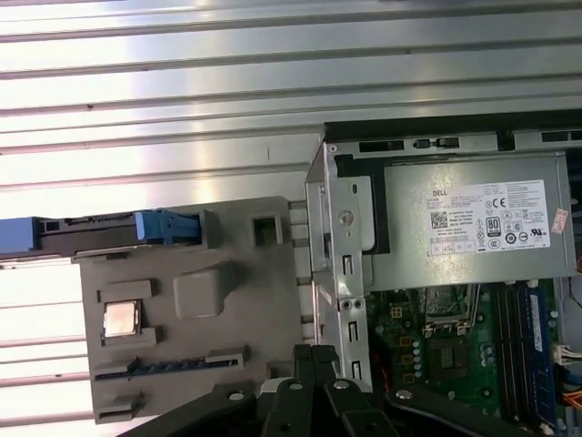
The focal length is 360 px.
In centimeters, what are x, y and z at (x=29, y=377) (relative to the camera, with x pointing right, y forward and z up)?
(-26.8, 36.8, -16.0)

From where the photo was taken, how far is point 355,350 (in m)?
0.204

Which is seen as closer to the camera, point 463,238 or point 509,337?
point 463,238

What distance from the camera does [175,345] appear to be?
363 millimetres

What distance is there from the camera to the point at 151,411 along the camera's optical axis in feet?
1.183

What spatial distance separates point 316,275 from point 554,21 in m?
0.385

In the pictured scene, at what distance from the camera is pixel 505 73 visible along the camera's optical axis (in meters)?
0.392

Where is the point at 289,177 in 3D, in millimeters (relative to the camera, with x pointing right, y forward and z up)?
(1, 381, 48)

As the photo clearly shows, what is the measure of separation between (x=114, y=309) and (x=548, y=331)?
1.429 ft

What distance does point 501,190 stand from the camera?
224 mm

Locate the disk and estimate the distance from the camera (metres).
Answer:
(119, 232), 0.221 metres

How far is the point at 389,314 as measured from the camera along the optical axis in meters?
0.357

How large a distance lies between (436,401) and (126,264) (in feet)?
1.093

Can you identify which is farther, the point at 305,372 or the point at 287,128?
the point at 287,128

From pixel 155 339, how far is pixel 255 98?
0.266 metres

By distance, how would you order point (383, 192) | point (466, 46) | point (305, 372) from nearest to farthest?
point (305, 372) < point (383, 192) < point (466, 46)

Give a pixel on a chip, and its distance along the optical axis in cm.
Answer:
(121, 319), 35.4 cm

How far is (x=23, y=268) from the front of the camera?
1.224 ft

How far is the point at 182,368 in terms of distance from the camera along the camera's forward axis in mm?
345
